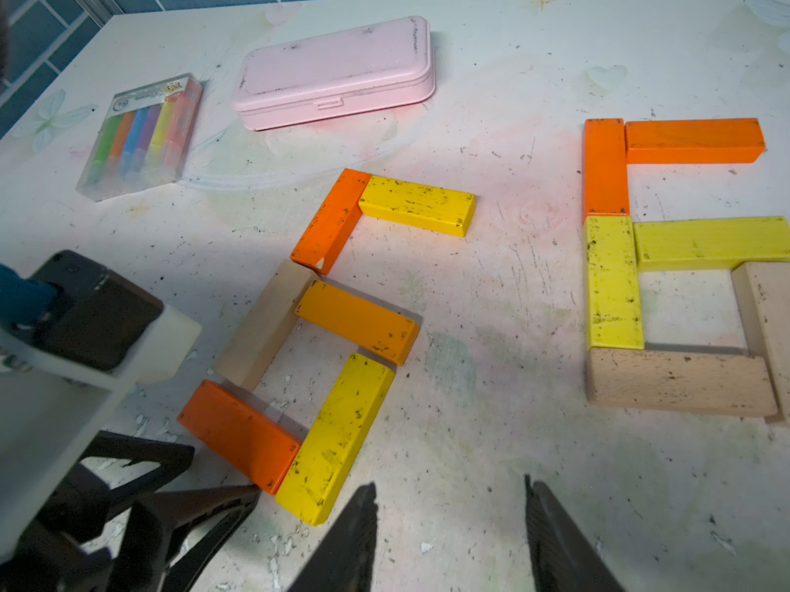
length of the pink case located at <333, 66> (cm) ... 20
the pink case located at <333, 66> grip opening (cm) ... 9
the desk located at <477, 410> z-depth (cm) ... 21
